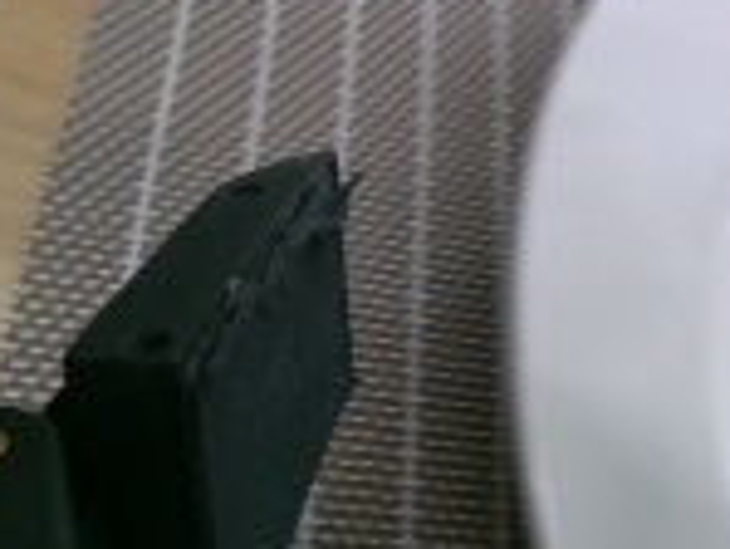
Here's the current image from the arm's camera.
[request] Which one is farther, camera-wise: the spot at (654, 365) or the spot at (169, 311)? Return JSON.
[reply] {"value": "spot at (654, 365)"}
[request] From the camera's point of view, which is nearer: the spot at (149, 482) or the spot at (712, 75)? Return JSON.
[reply] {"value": "spot at (149, 482)"}
[request] Distance of the spot at (384, 502) from camera < 10 centimeters? Return JSON.
[reply] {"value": false}
[request] Quick one: the spot at (355, 193) nearer the lens than the spot at (663, 497)? Return JSON.
[reply] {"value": false}
